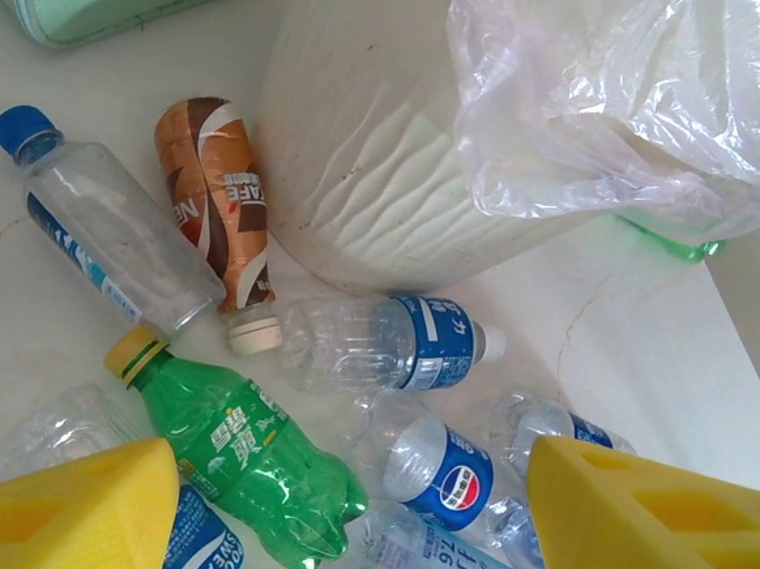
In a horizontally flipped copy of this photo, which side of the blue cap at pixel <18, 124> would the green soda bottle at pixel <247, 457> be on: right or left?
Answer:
left
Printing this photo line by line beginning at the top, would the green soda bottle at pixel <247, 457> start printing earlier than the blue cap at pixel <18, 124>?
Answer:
no
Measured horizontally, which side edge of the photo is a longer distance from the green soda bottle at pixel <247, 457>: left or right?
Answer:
right
